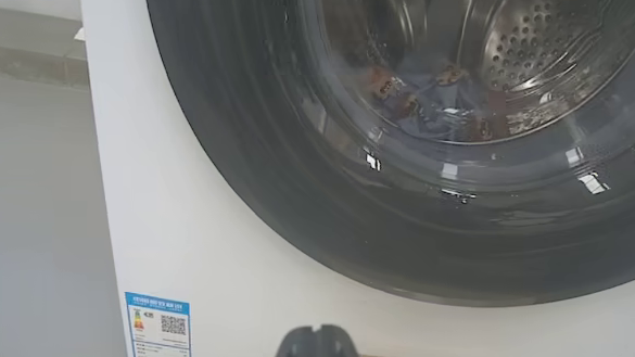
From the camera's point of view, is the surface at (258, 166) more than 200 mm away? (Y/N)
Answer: Y
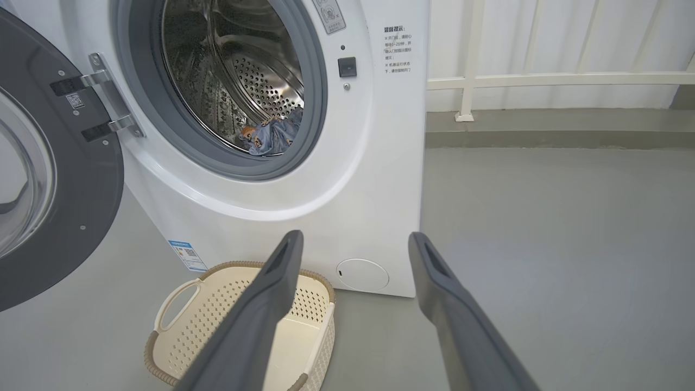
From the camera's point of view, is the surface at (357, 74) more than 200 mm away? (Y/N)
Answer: Y
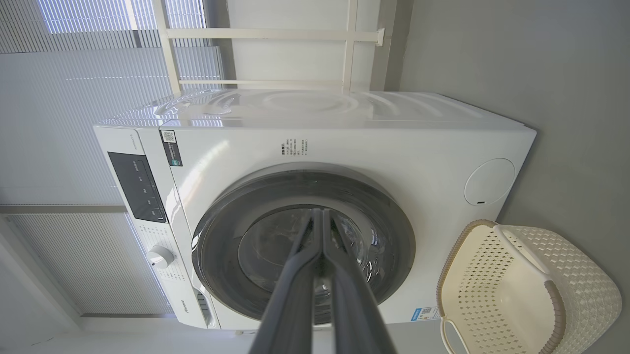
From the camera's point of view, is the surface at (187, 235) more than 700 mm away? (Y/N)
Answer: N
